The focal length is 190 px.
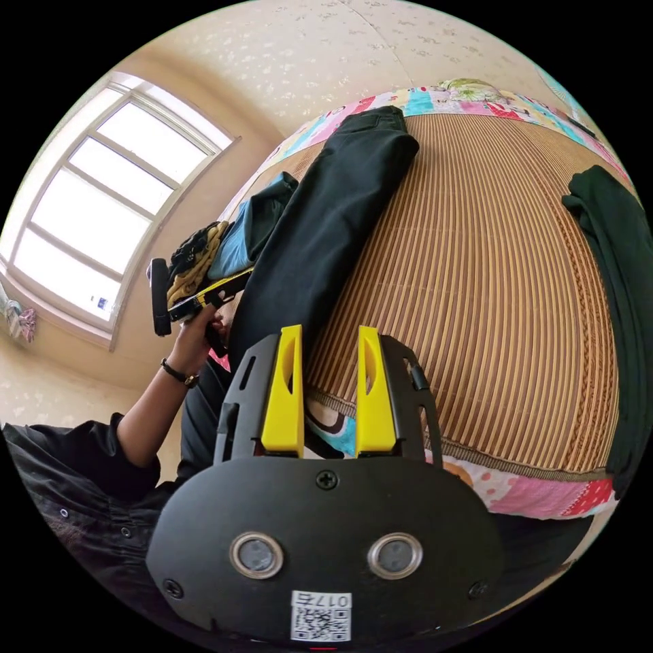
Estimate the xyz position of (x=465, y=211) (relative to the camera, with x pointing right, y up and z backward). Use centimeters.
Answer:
(17.6, 15.1, -16.8)

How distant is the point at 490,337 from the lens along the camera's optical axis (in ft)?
0.42

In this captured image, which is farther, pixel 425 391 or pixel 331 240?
pixel 331 240

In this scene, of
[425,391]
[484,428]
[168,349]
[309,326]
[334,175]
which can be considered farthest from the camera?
[168,349]

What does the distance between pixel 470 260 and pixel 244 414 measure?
0.23 metres

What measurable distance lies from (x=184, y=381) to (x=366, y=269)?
33.0 centimetres

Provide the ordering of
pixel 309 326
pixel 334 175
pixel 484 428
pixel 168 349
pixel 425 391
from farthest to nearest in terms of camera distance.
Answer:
pixel 168 349
pixel 334 175
pixel 309 326
pixel 484 428
pixel 425 391

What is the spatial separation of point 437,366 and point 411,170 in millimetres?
318

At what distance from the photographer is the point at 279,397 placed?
7.5 cm

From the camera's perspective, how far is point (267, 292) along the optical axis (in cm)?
25.0

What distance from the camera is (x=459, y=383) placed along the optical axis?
131 mm

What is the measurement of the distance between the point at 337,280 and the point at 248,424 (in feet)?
0.59

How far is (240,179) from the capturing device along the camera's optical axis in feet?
3.52

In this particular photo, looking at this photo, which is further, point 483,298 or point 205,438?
point 205,438

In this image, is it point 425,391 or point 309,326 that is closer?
point 425,391

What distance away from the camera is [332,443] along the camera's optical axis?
188mm

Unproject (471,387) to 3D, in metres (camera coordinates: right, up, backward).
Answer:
(0.120, -0.045, -0.124)

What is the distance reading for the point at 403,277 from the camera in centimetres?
18.7

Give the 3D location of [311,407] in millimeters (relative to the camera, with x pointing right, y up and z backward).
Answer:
(-15, -82, -198)

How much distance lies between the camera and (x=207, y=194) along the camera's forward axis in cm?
95.4

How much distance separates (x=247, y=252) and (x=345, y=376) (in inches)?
12.33

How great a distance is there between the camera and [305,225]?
266mm

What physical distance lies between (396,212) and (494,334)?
19.7 cm
